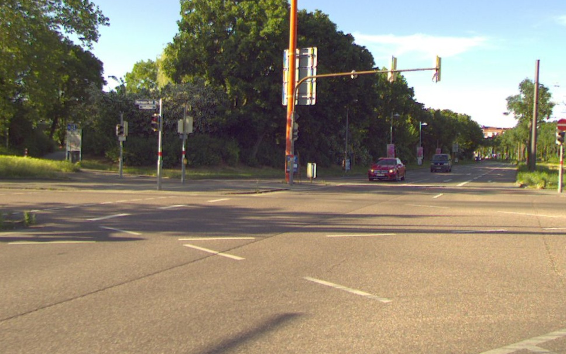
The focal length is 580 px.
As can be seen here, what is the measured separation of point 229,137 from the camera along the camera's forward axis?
43.1 metres

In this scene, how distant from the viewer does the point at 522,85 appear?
55801 millimetres

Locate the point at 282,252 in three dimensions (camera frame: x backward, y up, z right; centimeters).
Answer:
(-894, -110, -3)

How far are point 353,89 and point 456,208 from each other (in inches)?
1185

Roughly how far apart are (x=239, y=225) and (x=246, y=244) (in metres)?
2.37

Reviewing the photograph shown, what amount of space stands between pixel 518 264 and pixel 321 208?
8.06 m

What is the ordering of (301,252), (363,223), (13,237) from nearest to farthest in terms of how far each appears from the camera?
(301,252), (13,237), (363,223)

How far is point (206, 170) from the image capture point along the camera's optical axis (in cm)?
3744

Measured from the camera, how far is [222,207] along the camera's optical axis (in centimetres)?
1560

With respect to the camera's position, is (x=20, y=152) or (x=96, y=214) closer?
(x=96, y=214)

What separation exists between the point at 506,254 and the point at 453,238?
5.85 feet

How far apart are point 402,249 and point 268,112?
31480mm

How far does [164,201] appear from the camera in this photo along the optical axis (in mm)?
16984

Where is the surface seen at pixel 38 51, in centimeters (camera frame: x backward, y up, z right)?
(-3598, 774, -1570)

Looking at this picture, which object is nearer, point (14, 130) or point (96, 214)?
point (96, 214)

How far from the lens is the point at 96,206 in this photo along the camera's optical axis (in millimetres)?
15081

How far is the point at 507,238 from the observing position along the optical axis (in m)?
11.2

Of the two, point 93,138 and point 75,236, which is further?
point 93,138

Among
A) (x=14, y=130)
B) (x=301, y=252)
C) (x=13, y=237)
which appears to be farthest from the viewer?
(x=14, y=130)

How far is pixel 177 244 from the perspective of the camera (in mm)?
9451

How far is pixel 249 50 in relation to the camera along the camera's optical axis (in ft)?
125

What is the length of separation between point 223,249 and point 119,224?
358cm

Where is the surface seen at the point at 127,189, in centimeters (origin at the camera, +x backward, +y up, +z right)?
(-2188, -45, -597)
